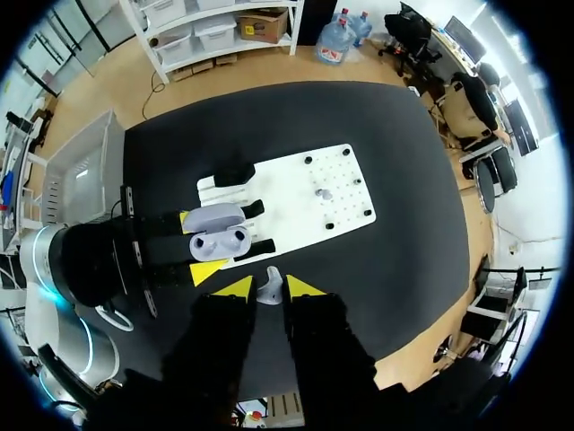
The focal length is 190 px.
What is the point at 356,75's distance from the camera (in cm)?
129.2

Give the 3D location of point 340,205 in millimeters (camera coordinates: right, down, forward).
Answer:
(113, -7, 321)

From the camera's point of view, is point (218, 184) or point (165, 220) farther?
point (218, 184)

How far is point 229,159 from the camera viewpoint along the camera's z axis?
0.328 meters

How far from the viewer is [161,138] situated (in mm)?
327

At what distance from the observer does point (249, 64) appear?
4.089 feet

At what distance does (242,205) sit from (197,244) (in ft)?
0.568

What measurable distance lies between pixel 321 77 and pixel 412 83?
44.81 inches

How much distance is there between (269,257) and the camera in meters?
0.302

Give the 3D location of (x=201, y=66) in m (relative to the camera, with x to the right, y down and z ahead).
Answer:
(-0.629, -1.202, 1.175)

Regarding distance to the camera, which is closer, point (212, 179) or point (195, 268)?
point (195, 268)

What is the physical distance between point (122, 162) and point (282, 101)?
0.380 metres

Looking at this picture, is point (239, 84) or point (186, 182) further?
point (239, 84)

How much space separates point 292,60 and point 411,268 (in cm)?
172.0

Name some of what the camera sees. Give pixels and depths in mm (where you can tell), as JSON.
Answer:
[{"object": "small pale earbud", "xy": [270, 291]}, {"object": "earbud case", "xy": [219, 241], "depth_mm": 139}]

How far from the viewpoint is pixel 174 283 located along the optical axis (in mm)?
142

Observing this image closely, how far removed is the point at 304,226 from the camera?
311 millimetres

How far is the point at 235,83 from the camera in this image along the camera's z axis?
1210 mm
